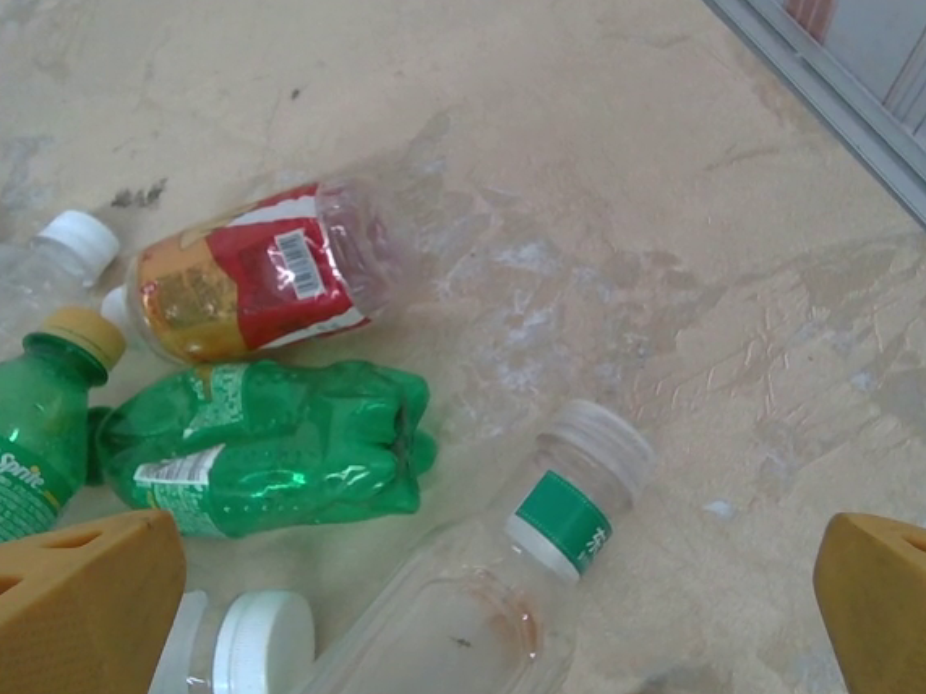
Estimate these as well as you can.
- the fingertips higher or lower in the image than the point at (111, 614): Higher
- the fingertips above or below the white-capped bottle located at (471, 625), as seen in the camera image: Above
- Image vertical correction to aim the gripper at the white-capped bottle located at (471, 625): Down
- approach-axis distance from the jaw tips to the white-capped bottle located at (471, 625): 51 millimetres
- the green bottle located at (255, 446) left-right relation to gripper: Left
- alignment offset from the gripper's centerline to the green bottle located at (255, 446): 87 millimetres to the left, 72 millimetres down
